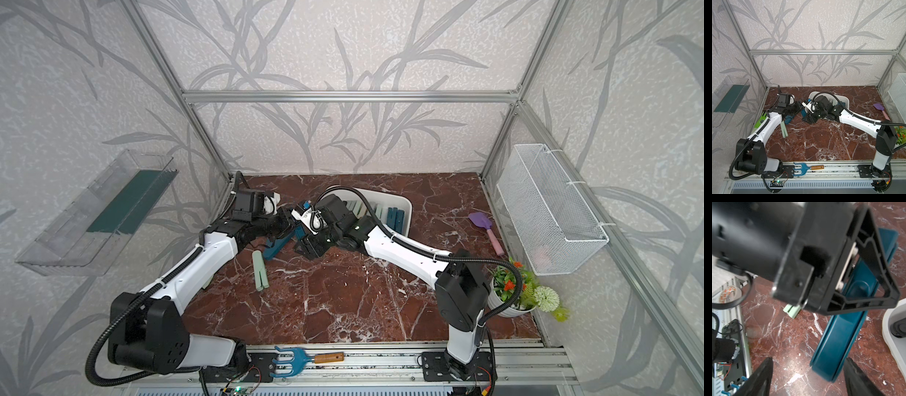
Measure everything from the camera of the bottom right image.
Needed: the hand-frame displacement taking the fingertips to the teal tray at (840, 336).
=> Right 2.8 cm, up 1.9 cm and forward 0.9 cm.
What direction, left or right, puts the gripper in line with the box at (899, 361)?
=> Right.
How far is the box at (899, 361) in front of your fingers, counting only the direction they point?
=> 4.8 cm.
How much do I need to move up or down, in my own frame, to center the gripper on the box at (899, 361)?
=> Down 6.6 cm.
